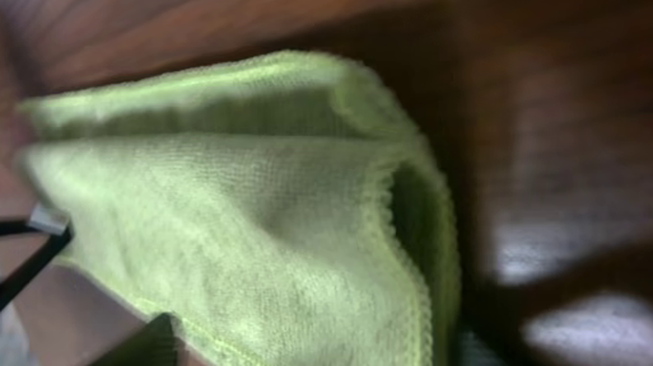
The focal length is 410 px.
In this picture, how far from the camera is pixel x=242, y=224, in cm?

approximately 11.1 centimeters

what's the gap in depth from pixel x=441, y=5 to pixel x=111, y=183
Give it in cm.

approximately 10.0 centimeters

Which one is closer up, pixel x=37, y=127 or pixel x=485, y=252?

pixel x=485, y=252

